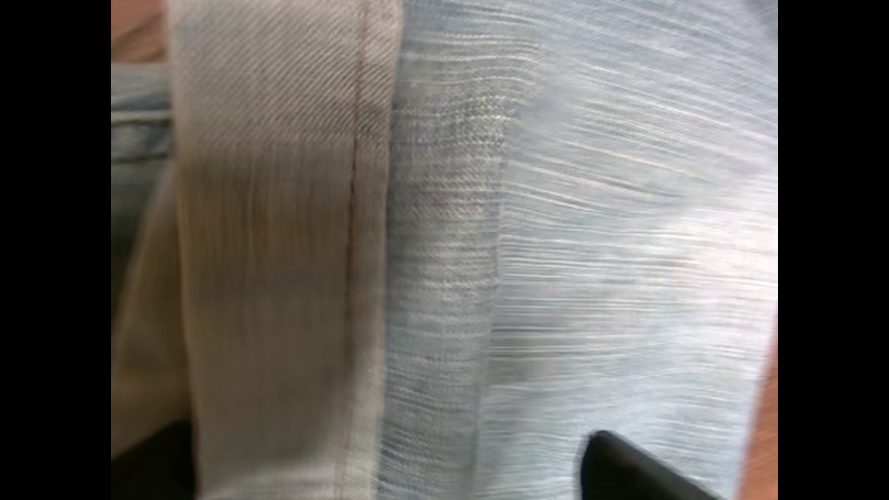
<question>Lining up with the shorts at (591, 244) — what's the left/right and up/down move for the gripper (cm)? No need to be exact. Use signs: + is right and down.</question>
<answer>(5, -3)</answer>
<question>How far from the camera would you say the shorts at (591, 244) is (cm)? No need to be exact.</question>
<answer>11</answer>
